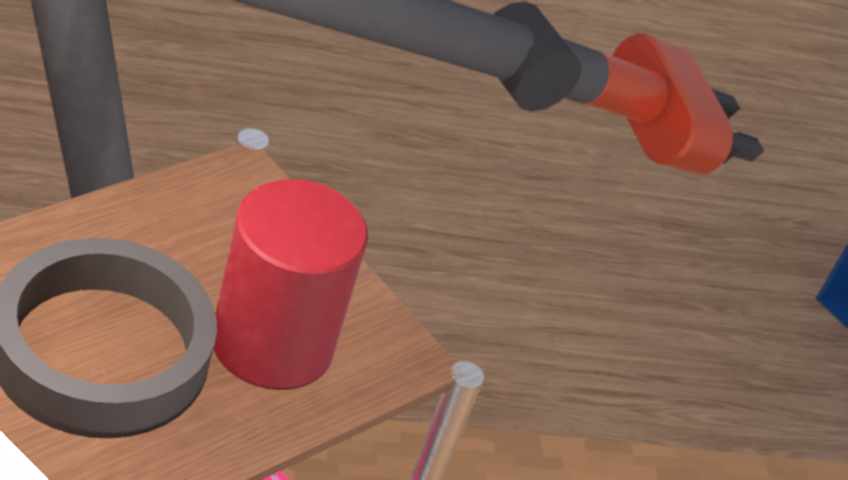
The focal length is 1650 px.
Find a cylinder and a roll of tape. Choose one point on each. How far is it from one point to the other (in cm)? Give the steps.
Cylinder: pixel (288, 283), depth ≈ 69.3 cm
Roll of tape: pixel (90, 399), depth ≈ 68.3 cm
Offset in the image plane ≈ 9.4 cm
Depth offset = 69.3 - 68.3 = 1.0 cm
Total distance = √(offset in the image plane² + depth offset²) = √(9.4² + 1.0²) = 9.5 cm
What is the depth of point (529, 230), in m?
2.757
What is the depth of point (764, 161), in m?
3.046
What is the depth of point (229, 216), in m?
0.813
